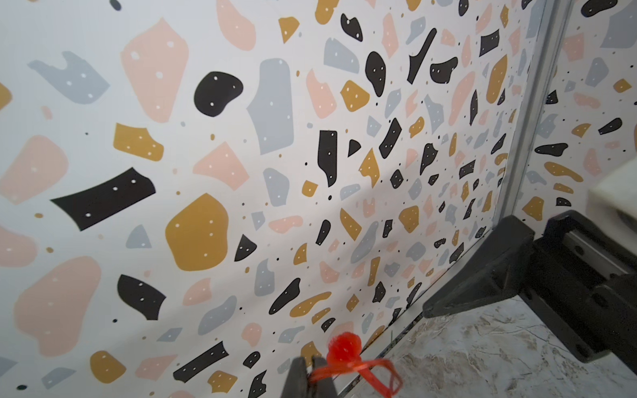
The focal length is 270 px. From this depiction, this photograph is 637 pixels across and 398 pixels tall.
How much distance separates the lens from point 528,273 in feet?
0.595

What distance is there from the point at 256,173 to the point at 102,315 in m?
0.158

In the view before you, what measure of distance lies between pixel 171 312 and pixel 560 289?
28.6 cm

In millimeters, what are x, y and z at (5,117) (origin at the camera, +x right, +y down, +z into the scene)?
(-165, -40, 143)

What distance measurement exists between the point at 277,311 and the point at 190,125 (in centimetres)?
21.5

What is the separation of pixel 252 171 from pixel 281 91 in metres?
0.071

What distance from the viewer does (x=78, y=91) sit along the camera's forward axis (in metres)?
0.160

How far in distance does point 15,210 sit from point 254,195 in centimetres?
15.5

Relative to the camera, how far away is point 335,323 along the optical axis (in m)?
0.400

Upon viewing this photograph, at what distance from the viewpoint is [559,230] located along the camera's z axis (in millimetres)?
161

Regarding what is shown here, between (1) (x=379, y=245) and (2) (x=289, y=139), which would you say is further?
(1) (x=379, y=245)

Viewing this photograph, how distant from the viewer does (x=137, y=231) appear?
0.198 meters

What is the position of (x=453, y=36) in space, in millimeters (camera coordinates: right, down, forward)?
(179, -201, 380)

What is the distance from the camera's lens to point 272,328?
1.051 ft

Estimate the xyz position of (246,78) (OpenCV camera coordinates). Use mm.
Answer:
(-58, -89, 224)

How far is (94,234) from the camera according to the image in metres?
0.181

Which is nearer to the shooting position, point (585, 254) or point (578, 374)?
point (585, 254)

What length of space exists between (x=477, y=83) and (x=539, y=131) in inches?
8.33

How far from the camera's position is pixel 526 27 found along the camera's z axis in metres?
0.463

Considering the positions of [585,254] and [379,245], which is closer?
[585,254]

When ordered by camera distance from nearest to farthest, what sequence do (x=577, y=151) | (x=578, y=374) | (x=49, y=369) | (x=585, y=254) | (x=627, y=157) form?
1. (x=585, y=254)
2. (x=49, y=369)
3. (x=578, y=374)
4. (x=627, y=157)
5. (x=577, y=151)

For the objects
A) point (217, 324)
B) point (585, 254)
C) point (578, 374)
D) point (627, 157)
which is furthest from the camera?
point (627, 157)

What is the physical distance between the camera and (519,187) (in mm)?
603
